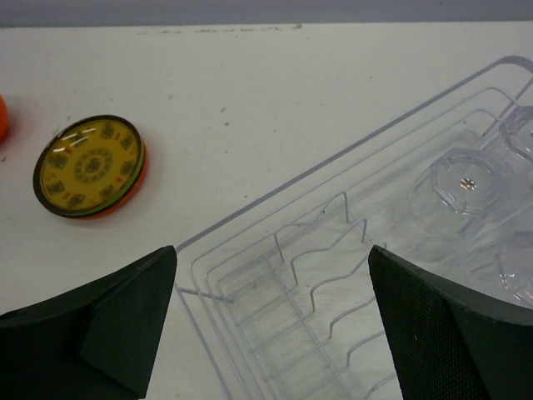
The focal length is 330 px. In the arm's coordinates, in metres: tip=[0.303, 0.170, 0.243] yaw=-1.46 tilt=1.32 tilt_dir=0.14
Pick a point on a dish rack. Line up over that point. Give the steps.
Dish rack: pixel (286, 320)
Going straight down, the gripper lands at: (299, 310)
Gap right in the image ≈ -0.014 m
Gap up in the image ≈ -0.009 m
Image right, in the arm's axes = (cos(yaw), sin(yaw)) = (cos(-1.46), sin(-1.46)) = (0.111, -0.994)
Image up, in the arm's axes = (-sin(yaw), cos(yaw)) = (0.994, 0.111)
Move = gap right * image right + gap up * image up = -0.014 * (0.111, -0.994) + (-0.009) * (0.994, 0.111) = (-0.010, 0.013) m
Goal = tip + move = (0.303, 0.170) + (-0.010, 0.013) = (0.293, 0.183) m
Distance to move = sqrt((-0.010)^2 + 0.013^2) = 0.016 m
Lined up before the move (within 0.02 m)? 0.016 < 0.02, so yes
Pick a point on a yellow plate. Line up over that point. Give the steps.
Yellow plate: pixel (89, 167)
Going straight down, the gripper lands at: (299, 310)
Gap right in the image ≈ -0.272 m
Gap up in the image ≈ 0.184 m
Image right, in the arm's axes = (cos(yaw), sin(yaw)) = (cos(-1.46), sin(-1.46)) = (0.111, -0.994)
Image up, in the arm's axes = (-sin(yaw), cos(yaw)) = (0.994, 0.111)
Move = gap right * image right + gap up * image up = -0.272 * (0.111, -0.994) + 0.184 * (0.994, 0.111) = (0.153, 0.291) m
Goal = tip + move = (0.303, 0.170) + (0.153, 0.291) = (0.456, 0.461) m
Distance to move = sqrt(0.153^2 + 0.291^2) = 0.329 m
Lined up before the move (within 0.02 m)? 0.329 >= 0.02, so no
